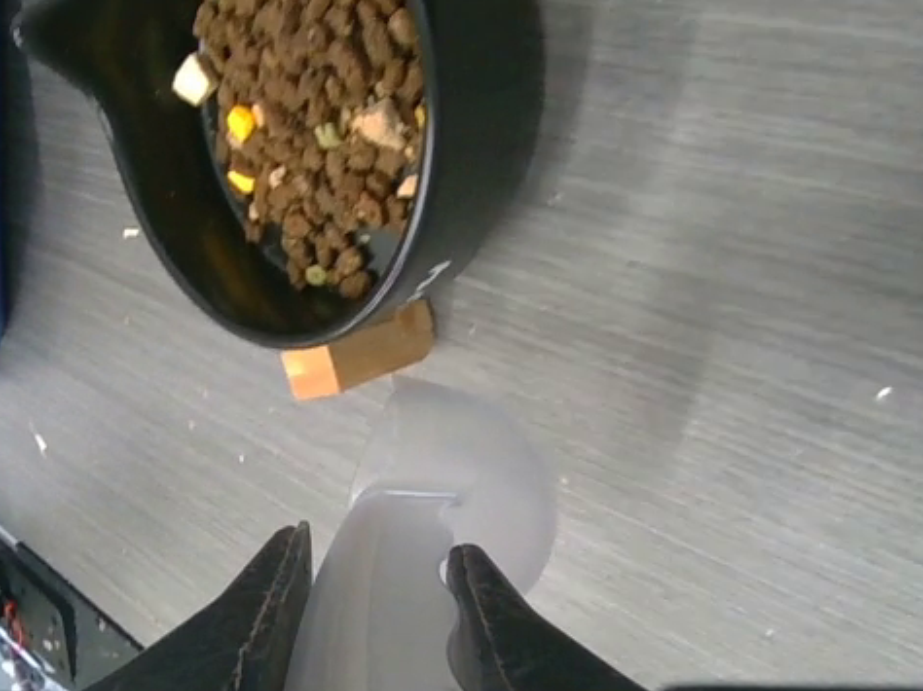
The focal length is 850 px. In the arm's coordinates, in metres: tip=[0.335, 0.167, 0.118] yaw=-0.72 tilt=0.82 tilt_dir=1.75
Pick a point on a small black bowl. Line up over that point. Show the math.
Small black bowl: pixel (110, 36)
Going straight down, the gripper lands at: (656, 398)
Gap right in the image ~ -0.150 m
Gap up in the image ~ 0.089 m
Image right, in the arm's axes = (cos(yaw), sin(yaw)) = (cos(-0.72), sin(-0.72)) = (0.752, -0.659)
Image up, in the arm's axes = (-sin(yaw), cos(yaw)) = (0.659, 0.752)
Move = gap right * image right + gap up * image up = -0.150 * (0.752, -0.659) + 0.089 * (0.659, 0.752) = (-0.054, 0.166) m
Goal = tip + move = (0.335, 0.167) + (-0.054, 0.166) = (0.281, 0.333) m
Distance to move = sqrt((-0.054)**2 + 0.166**2) = 0.175 m
Lined up before moving (within 0.02 m)? 0.175 >= 0.02, so no
